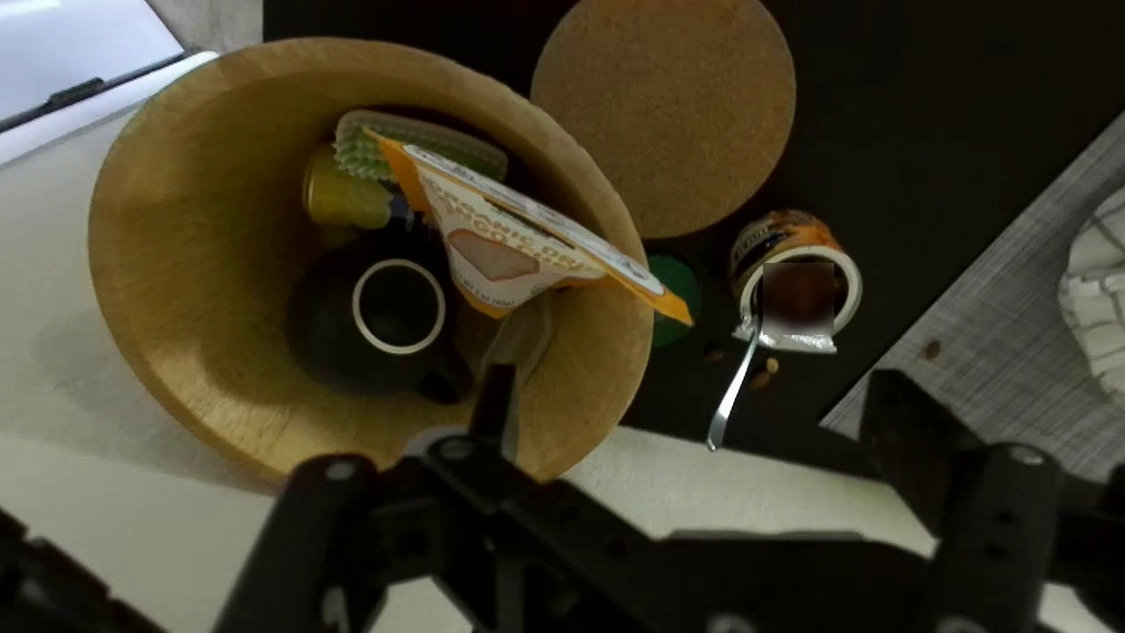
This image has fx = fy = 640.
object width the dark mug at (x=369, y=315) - 10.8 cm
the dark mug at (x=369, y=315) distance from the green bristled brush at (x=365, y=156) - 9.7 cm
